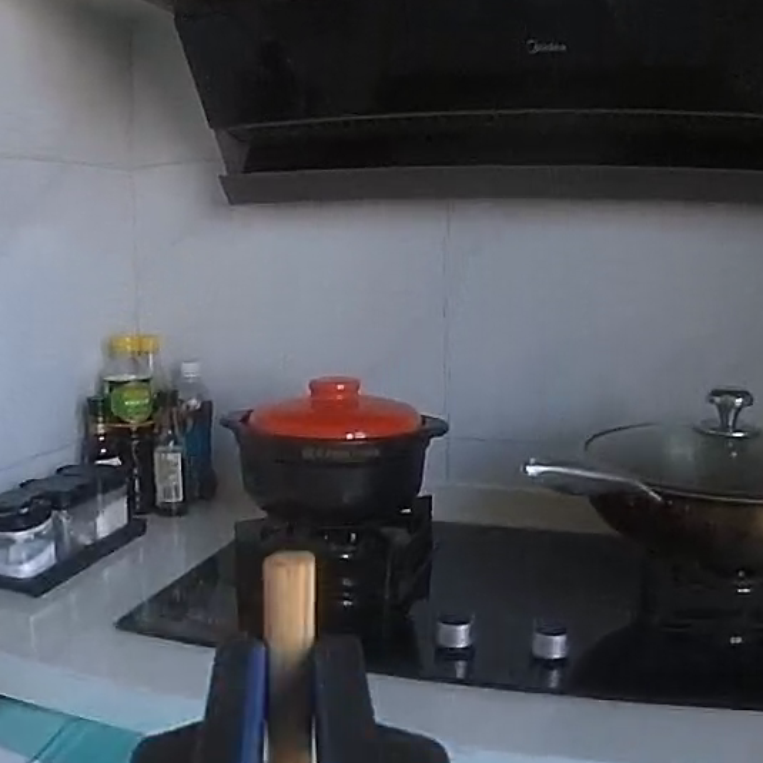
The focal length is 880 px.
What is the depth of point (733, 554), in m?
0.713
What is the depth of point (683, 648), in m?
0.748
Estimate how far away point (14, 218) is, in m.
1.054
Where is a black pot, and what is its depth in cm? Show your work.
Location: (340, 484)
Edge pixels: (240, 466), (424, 471)
Span in pixels = sqrt((424 - 240)**2 + (471 - 466)**2) = 184 px
Real span ~ 19.9 cm
Distance from the camera = focal length * real span / span in pixels = 880 * 19.9 / 184 = 95.2 cm
